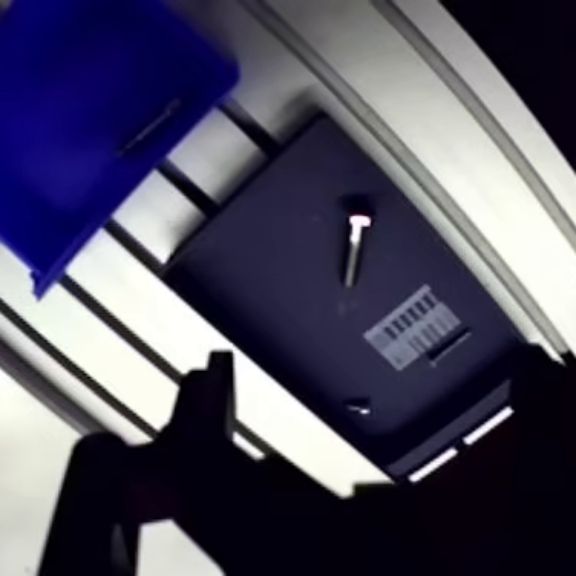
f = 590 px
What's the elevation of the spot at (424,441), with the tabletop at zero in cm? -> Measured up from the tabletop, the spot at (424,441) is at 1.6 cm.
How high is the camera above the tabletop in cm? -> The camera is 32.3 cm above the tabletop.
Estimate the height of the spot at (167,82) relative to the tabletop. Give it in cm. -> The spot at (167,82) is 0.0 cm above the tabletop.
